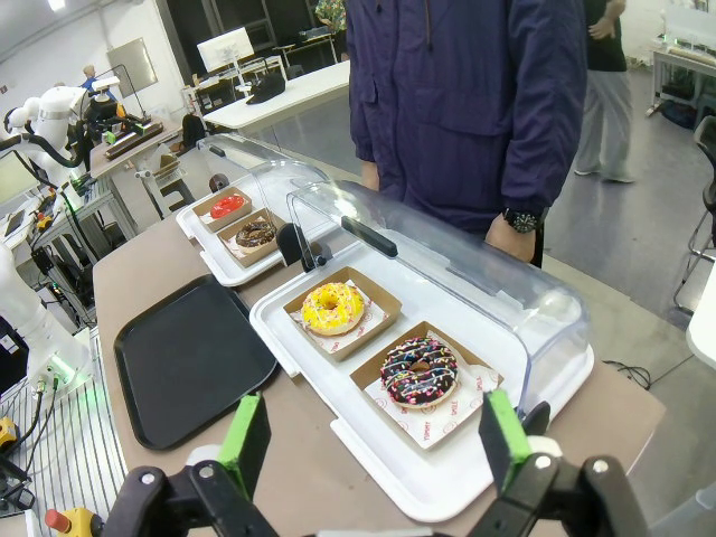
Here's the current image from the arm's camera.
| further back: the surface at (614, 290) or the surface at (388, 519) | The surface at (614, 290). |
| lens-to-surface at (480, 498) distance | 14.2 inches. |
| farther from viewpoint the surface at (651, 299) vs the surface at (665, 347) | The surface at (651, 299). |
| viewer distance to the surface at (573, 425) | 15.5 inches. |
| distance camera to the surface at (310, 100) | 71.2 inches. |
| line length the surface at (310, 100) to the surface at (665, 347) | 72.6 inches. |
